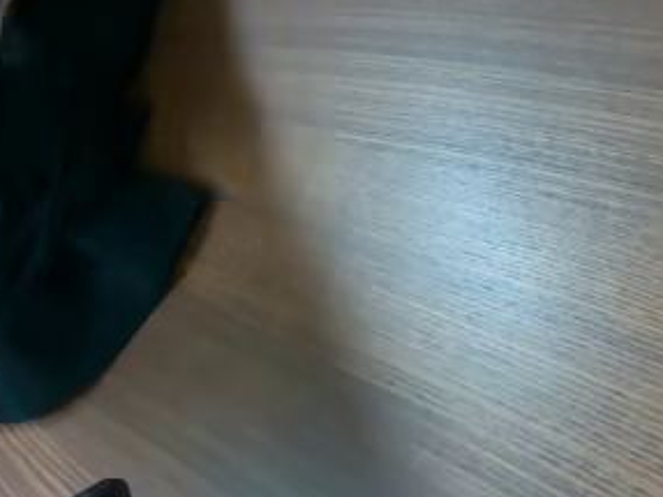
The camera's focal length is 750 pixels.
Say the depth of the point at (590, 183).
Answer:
About 28.7 cm.
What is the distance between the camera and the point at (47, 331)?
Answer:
46.7 cm from the camera.
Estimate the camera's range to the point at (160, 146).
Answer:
48.7 cm.
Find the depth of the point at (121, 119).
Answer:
47.5 cm, roughly.
